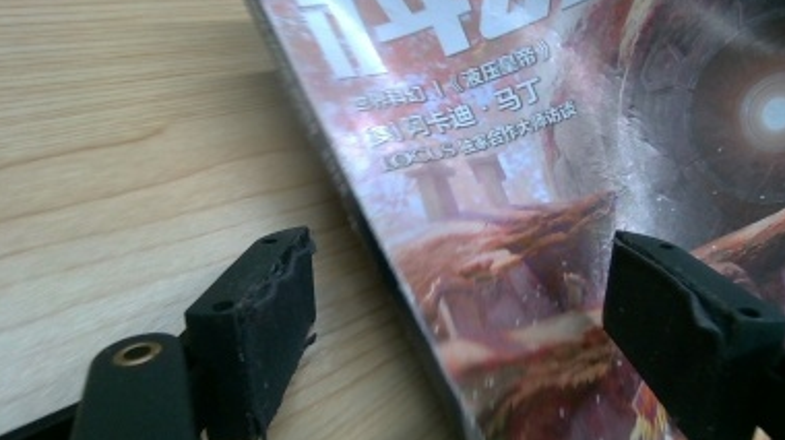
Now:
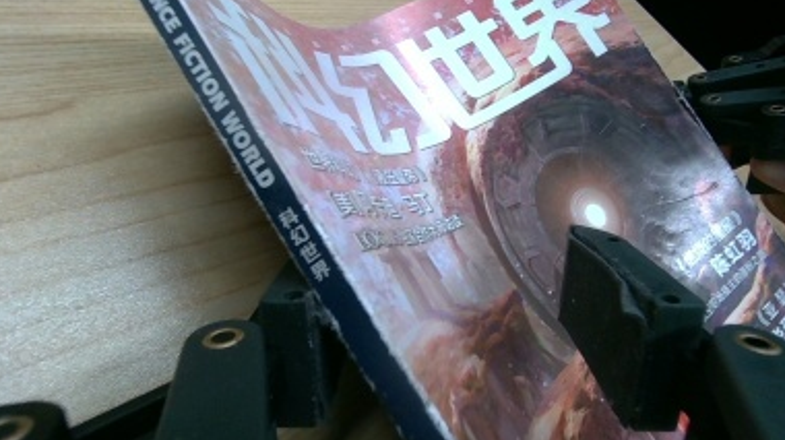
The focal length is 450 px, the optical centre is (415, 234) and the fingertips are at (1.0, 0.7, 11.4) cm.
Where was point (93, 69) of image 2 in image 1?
[181, 99]
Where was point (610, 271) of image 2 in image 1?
[673, 281]
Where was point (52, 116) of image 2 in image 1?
[148, 141]
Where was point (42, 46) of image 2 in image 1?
[140, 82]
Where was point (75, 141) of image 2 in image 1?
[167, 162]
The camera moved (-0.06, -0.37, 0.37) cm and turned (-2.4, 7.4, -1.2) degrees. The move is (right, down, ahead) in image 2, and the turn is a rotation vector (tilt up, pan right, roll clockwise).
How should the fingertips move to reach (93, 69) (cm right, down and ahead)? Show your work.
Match in image 1: (181, 99)
Lens distortion: small, but the point shifts too little to triangulate reliably
Estimated depth ≈ 11.1 cm
Right of the camera = (x − centre x) × depth ÷ focal length = (93 − 415) × 11.1 ÷ 450 = -7.9 cm
Down from the camera = (y − centre y) × depth ÷ focal length = (69 − 234) × 11.1 ÷ 450 = -4.1 cm
Offset = (right, down, depth) − fingertips = (-7.9, -4.1, 11.1) − (1.0, 0.7, 11.4) = (-8.9, -4.8, -0.3) cm
Between the fingers? no
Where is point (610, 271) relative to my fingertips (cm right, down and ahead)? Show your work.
Match in image 1: (673, 281)
Lens distortion: small
With the camera's turn undone = (673, 281) rotated by (2.4, -7.4, 1.2) degrees = (599, 264)
Parallax in x = 599 − 610 = -11 px
Pixels from centre = 599 − 415 = 184 px
Depth = (focal length × move right − pixels from centre × move ahead) ÷ parallax = (450 × (-0.06) − 184 × 0.37) ÷ (-11) = (-27 − 68.08) ÷ (-11) = -95.08 ÷ (-11) = 8.6 cm
Right of the camera = (x − centre x) × depth ÷ focal length = (610 − 415) × 8.6 ÷ 450 = 3.7 cm
Down from the camera = (y − centre y) × depth ÷ focal length = (271 − 234) × 8.6 ÷ 450 = 0.7 cm
Offset = (right, down, depth) − fingertips = (3.7, 0.7, 8.6) − (1.0, 0.7, 11.4) = (2.7, 0.0, -2.8) cm
Between the fingers? maybe
